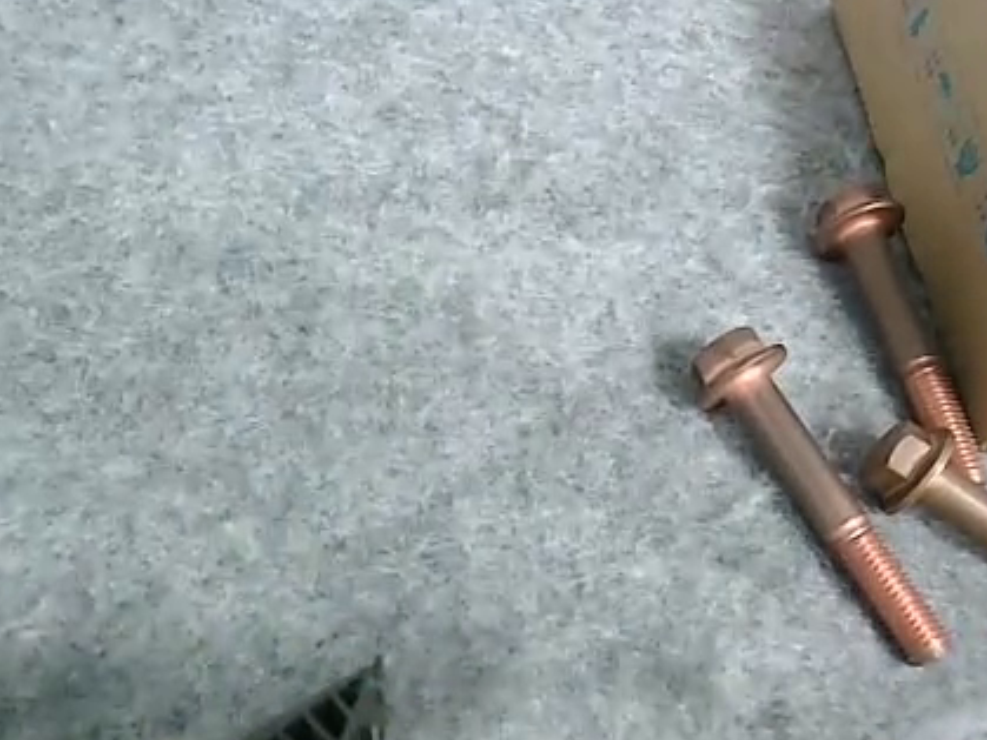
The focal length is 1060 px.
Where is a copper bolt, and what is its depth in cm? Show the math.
Position in the image: (731, 366)
Endpoints: (720, 338), (888, 633)
Span in pixels = sqrt((888 - 720)^2 + (633 - 338)^2) = 339 px
Real span: about 6.4 cm
Depth = focal length * real span / span in pixels = 1060 * 6.4 / 339 = 20.0 cm
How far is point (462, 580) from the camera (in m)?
0.187
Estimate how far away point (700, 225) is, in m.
0.241
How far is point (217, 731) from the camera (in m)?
0.166
